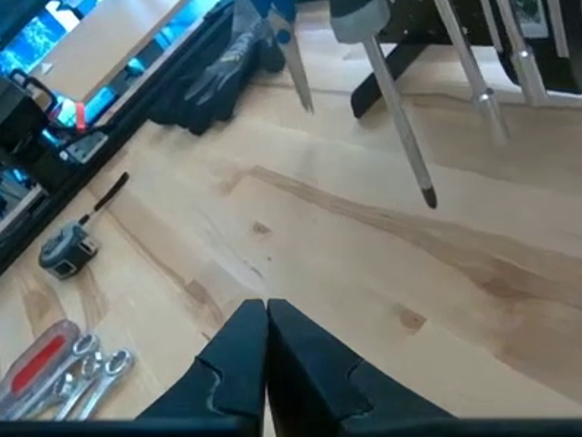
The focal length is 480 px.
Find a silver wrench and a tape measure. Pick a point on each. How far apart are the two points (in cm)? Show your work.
Silver wrench: pixel (120, 362), depth ≈ 35.4 cm
Tape measure: pixel (71, 248), depth ≈ 48.9 cm
Gap in the image plane ≈ 11.6 cm
Depth gap = 48.9 - 35.4 = 13.5 cm
Distance = √(gap in the image plane² + depth gap²) = √(11.6² + 13.5²) = 17.8 cm
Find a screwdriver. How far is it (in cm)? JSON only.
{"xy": [358, 3], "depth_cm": 17.8}
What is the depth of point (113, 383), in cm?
34.8
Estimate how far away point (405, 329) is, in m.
0.241
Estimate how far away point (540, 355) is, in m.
0.198
